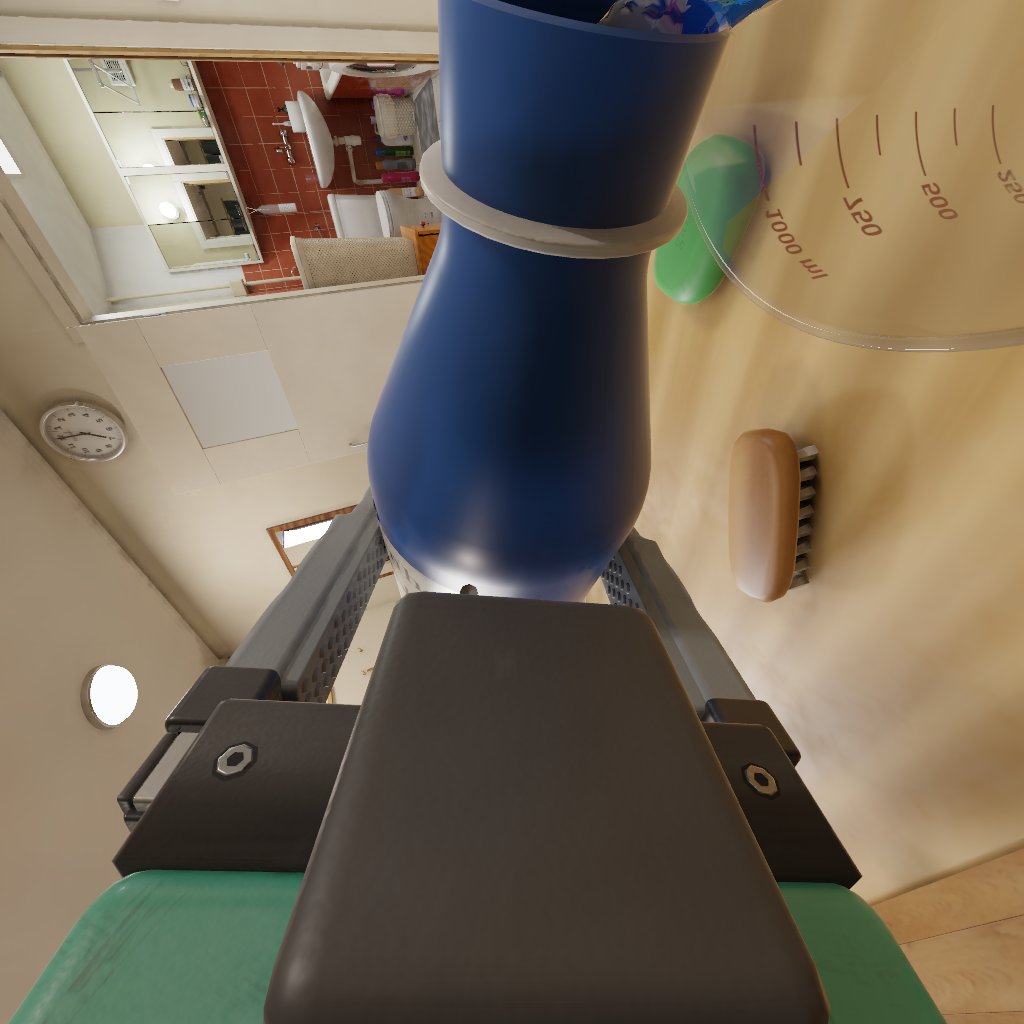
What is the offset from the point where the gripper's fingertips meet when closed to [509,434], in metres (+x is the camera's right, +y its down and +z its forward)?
(0.005, -0.008, -0.099)

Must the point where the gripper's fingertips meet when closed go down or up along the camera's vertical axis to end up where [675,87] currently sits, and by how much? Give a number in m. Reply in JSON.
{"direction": "up", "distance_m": 0.038}

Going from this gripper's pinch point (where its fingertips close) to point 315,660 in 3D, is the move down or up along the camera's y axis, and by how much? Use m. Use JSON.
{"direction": "down", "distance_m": 0.034}

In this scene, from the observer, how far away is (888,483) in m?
0.208

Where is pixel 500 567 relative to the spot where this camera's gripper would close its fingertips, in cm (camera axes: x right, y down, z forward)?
(0.3, 1.6, -8.2)

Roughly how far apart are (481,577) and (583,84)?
0.075 metres

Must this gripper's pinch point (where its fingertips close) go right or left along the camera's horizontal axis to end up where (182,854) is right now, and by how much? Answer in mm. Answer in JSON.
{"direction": "left", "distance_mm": 28}

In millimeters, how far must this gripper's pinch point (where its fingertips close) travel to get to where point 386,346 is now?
2305

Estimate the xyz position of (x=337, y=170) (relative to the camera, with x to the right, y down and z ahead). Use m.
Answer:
(-1.442, -2.822, 3.475)

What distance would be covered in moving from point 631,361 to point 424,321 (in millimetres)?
35

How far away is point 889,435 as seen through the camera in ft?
0.663

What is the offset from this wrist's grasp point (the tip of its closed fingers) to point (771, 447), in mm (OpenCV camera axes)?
(146, -30, 59)

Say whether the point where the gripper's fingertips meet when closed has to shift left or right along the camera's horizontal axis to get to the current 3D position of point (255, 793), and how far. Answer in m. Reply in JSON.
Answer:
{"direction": "left", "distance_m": 0.024}

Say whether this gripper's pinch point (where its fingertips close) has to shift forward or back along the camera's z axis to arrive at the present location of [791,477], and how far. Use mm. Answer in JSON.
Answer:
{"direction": "forward", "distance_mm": 60}

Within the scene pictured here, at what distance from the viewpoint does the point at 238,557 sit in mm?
2733

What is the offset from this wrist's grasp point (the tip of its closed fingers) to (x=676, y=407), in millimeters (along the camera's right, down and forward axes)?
(135, -78, 163)

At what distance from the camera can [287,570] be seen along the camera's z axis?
2.932 metres

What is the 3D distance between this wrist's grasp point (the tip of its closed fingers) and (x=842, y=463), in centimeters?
19.3

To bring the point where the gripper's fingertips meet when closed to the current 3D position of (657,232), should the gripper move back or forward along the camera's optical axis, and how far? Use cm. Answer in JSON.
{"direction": "back", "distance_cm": 11.6}

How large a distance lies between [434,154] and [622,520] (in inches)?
2.75
